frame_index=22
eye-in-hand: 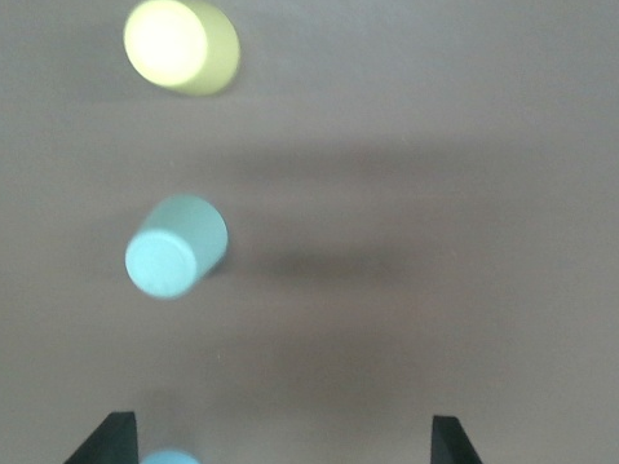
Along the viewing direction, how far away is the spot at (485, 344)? about 49.7 cm
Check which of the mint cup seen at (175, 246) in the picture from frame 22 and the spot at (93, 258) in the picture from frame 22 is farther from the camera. the spot at (93, 258) in the picture from frame 22
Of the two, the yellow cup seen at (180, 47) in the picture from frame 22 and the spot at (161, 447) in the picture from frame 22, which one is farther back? the spot at (161, 447) in the picture from frame 22
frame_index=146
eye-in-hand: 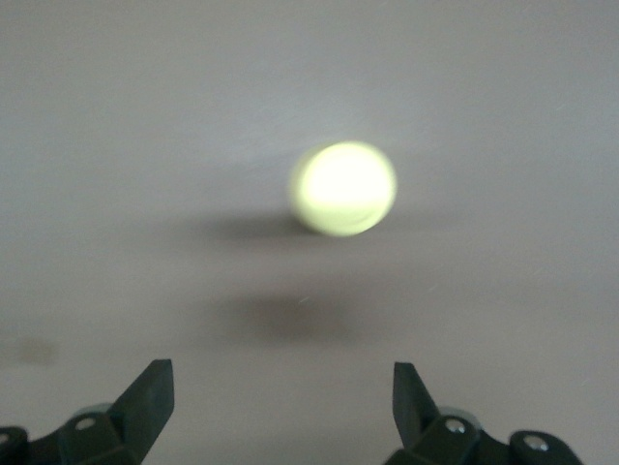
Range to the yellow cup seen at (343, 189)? about 22.9 cm
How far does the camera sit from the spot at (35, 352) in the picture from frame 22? about 51.3 cm
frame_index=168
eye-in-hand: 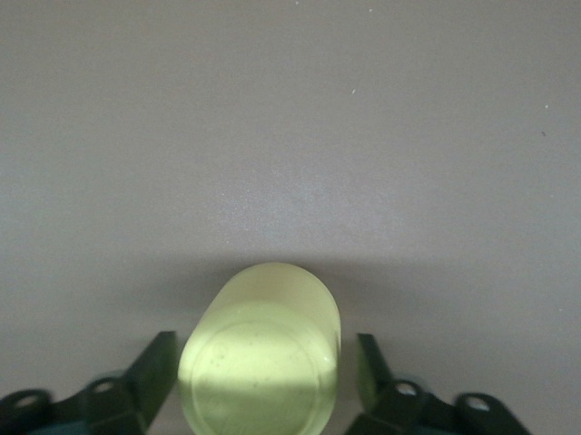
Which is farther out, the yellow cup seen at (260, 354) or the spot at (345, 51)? the spot at (345, 51)
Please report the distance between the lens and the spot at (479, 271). about 20.4 cm
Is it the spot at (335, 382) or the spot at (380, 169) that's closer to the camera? the spot at (335, 382)
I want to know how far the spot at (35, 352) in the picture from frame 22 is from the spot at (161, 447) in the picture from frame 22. about 16.8 cm
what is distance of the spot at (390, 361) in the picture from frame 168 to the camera about 20.1 cm
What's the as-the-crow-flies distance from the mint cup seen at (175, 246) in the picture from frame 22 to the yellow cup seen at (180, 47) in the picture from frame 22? about 14.3 cm
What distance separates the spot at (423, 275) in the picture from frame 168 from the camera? about 20.4 cm
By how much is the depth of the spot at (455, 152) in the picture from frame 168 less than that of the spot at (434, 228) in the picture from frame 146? 11.0 cm
